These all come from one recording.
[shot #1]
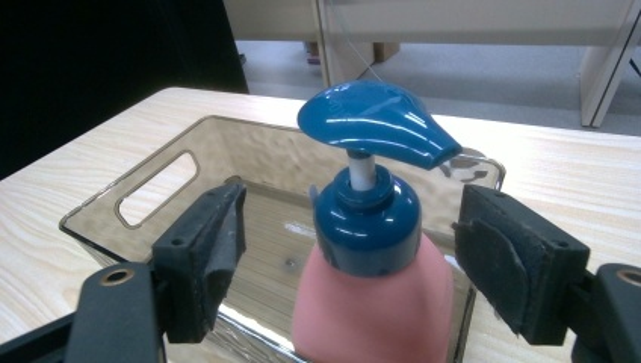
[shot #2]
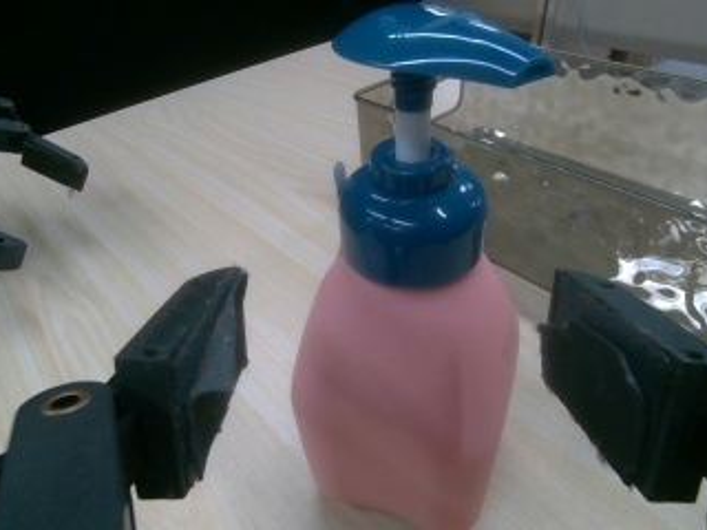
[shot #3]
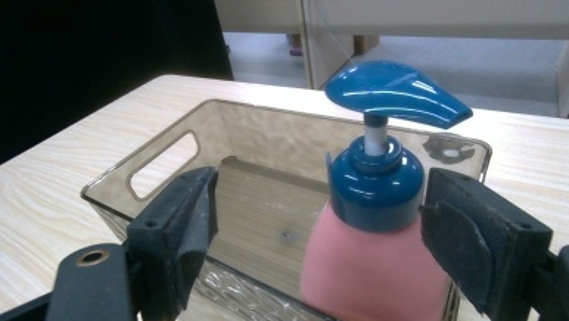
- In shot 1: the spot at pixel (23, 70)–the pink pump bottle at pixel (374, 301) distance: 111.7 centimetres
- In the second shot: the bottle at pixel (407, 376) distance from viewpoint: 12.7 centimetres
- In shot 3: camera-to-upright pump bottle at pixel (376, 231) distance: 12.3 centimetres
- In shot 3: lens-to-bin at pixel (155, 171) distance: 38.3 centimetres
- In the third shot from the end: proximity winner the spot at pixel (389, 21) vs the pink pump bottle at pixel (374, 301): the pink pump bottle at pixel (374, 301)
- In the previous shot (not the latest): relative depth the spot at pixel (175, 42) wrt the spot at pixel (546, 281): 73.4 centimetres
